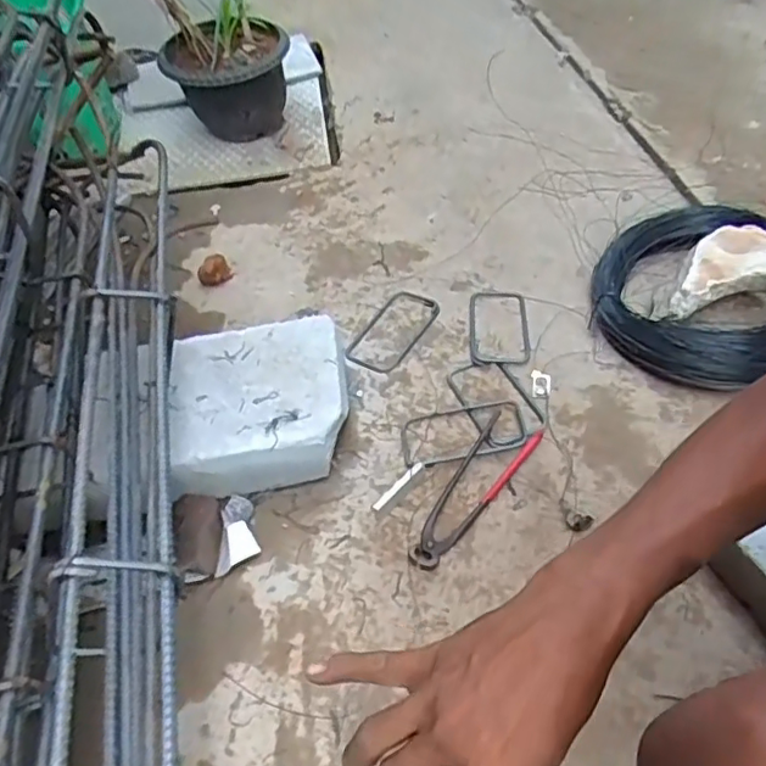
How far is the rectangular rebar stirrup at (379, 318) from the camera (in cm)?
93.9
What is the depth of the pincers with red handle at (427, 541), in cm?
76.1
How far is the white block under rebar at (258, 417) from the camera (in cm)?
80.3
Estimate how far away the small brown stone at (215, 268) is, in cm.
102.5
